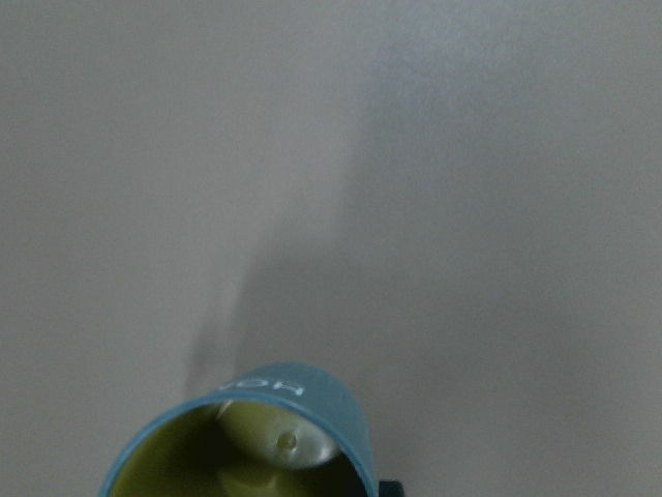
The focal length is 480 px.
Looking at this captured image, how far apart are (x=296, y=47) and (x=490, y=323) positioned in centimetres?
20.1

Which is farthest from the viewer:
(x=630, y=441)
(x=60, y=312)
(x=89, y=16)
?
(x=89, y=16)

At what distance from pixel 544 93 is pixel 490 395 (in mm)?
178

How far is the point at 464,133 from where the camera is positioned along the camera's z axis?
11.12 inches

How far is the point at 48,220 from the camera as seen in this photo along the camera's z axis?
0.287m

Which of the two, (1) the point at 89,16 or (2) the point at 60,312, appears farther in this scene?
(1) the point at 89,16

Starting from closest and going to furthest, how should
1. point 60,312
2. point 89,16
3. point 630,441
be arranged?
point 630,441 < point 60,312 < point 89,16

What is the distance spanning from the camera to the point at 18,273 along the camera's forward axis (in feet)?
0.931

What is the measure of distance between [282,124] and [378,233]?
0.087 metres

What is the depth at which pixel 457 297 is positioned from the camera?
0.270 meters

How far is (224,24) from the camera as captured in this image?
0.299 meters

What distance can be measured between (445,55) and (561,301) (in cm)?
16.0

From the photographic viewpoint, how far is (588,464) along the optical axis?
0.255 meters

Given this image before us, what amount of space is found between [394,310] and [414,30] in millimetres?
170

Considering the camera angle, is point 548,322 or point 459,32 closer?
point 548,322

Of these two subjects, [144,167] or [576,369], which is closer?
[576,369]

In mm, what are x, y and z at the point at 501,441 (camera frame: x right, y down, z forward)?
(91, 105, 259)

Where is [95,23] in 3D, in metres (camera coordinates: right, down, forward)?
(-0.150, -0.142, 0.303)

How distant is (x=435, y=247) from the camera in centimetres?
27.4

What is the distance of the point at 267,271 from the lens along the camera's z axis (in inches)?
10.91

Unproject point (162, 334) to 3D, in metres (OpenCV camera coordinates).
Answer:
(-0.097, 0.051, 0.275)

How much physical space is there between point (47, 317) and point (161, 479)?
0.147 m

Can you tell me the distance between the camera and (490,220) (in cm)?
27.5
